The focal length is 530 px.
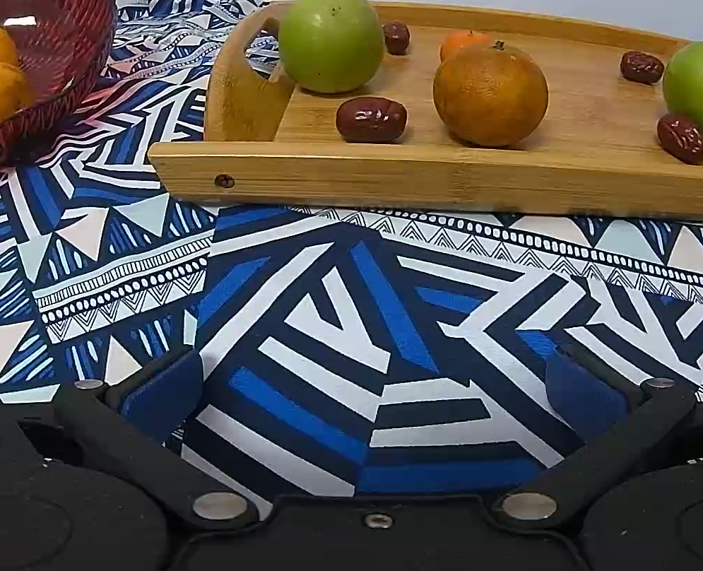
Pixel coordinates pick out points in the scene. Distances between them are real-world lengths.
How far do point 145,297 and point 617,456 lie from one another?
16.2cm

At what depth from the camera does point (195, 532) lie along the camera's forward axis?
0.060 m

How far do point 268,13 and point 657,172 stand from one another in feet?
0.841

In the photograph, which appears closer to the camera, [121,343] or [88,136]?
[121,343]

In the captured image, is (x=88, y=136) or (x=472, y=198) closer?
(x=472, y=198)

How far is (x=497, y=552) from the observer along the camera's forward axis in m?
0.055

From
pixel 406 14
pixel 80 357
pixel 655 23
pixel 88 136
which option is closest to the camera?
pixel 80 357

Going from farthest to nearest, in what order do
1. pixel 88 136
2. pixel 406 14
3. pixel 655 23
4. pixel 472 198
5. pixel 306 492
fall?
pixel 655 23, pixel 406 14, pixel 88 136, pixel 472 198, pixel 306 492

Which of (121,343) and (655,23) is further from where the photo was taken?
(655,23)

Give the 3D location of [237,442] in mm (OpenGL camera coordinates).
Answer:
(-33, -45, -145)

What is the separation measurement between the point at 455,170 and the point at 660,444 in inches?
5.49

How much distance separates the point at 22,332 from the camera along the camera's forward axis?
0.564ft

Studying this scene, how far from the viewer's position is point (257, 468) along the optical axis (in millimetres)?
139

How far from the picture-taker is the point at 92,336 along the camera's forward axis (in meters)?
0.171

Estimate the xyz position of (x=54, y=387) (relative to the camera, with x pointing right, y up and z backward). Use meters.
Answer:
(-0.100, -0.037, -0.156)

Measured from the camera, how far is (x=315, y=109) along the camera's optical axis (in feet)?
0.854

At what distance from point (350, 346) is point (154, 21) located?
0.505 metres

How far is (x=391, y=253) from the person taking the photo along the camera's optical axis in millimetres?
194

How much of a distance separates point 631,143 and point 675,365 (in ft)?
0.458

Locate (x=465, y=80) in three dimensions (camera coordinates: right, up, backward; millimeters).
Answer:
(48, 86, -206)

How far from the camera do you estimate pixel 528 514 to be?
6.1cm

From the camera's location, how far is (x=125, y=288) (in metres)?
0.186

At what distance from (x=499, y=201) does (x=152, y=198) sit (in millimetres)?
150
